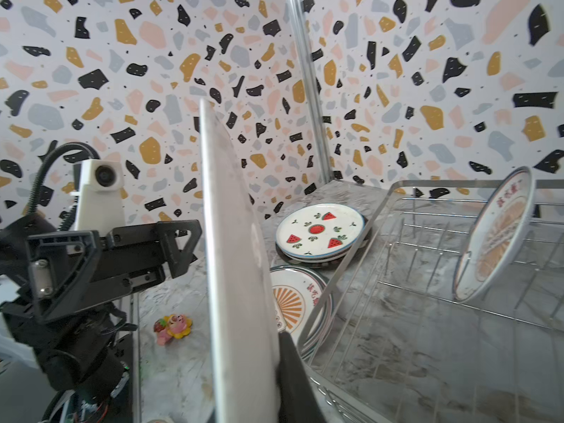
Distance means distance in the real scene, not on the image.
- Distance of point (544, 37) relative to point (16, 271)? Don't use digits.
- seventy-seven centimetres
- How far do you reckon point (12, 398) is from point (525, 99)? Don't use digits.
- one hundred seven centimetres
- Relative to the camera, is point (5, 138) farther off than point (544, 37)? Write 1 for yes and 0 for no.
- 1
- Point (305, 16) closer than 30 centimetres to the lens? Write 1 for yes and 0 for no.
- 0
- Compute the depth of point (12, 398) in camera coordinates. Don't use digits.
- forty-two centimetres
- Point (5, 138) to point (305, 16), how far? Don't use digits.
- eighty-two centimetres
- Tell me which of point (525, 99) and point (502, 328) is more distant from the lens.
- point (525, 99)
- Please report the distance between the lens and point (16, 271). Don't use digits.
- twenty-three centimetres
